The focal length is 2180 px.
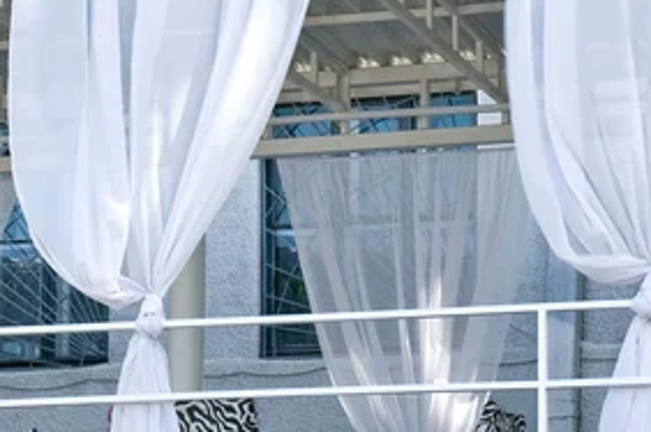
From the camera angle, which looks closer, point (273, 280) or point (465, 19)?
point (465, 19)

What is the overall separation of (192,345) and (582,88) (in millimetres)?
4415

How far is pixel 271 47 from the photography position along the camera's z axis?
600 cm

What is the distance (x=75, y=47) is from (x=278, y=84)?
2.06 ft

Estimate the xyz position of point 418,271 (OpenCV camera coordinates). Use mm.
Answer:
(465, 276, 10852)

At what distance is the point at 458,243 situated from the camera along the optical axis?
10.8m

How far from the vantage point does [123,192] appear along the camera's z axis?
6038 millimetres

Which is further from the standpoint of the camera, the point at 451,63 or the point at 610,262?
the point at 451,63

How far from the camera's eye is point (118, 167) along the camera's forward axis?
605 cm

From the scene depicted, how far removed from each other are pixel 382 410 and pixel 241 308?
3.03 meters

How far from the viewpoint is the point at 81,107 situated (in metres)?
6.16

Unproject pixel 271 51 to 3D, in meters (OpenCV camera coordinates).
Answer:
(-0.15, -0.45, 6.00)

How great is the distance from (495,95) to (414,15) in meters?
1.06

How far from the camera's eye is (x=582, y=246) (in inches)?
219

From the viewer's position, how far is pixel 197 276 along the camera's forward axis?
387 inches

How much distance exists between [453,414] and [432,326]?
1.77 feet

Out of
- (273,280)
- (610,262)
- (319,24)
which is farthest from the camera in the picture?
(273,280)

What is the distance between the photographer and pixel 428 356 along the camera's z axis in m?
10.5

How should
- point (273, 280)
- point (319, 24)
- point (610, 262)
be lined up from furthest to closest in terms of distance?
1. point (273, 280)
2. point (319, 24)
3. point (610, 262)

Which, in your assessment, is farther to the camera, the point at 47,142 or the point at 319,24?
the point at 319,24

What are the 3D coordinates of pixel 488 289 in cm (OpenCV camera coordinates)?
(79, 36, 1062)

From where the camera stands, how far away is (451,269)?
425 inches

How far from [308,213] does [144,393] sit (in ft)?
17.4
